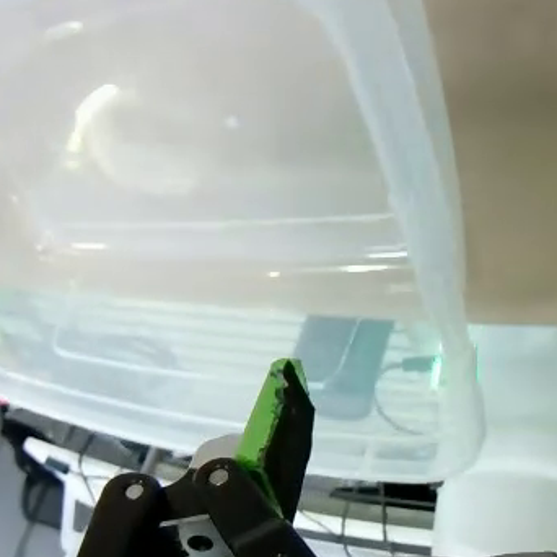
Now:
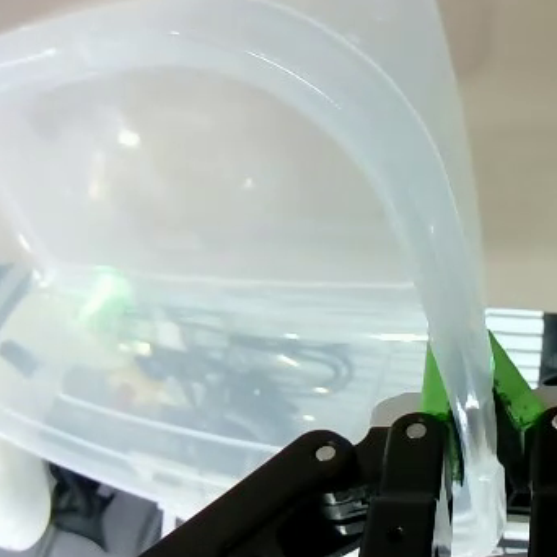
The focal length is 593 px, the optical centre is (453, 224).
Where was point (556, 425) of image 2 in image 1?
on the gripper
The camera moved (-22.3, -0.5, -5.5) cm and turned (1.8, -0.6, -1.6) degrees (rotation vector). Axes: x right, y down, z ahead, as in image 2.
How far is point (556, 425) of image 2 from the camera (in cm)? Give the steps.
Same point in image 1: it moves with the camera, so can't triangulate
Depth by eye ≈ 11.1 cm
